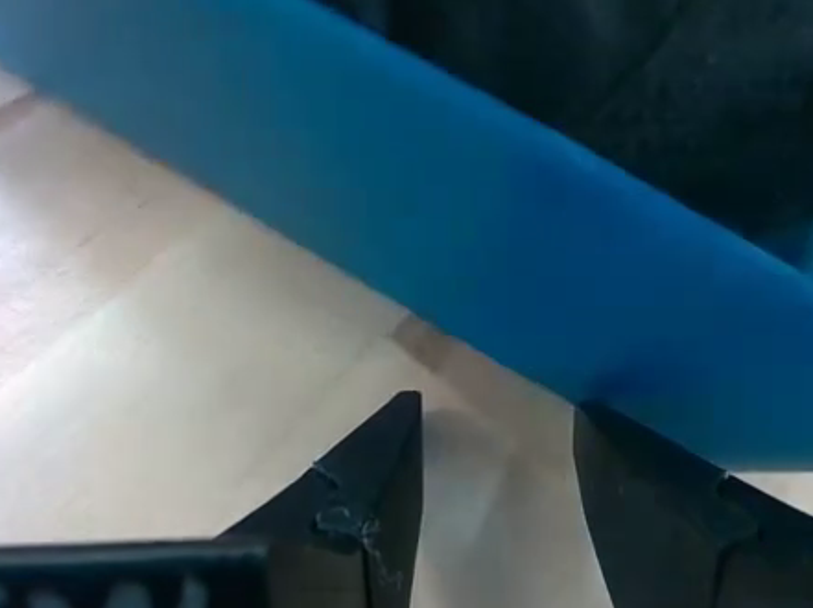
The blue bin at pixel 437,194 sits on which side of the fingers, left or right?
Left.
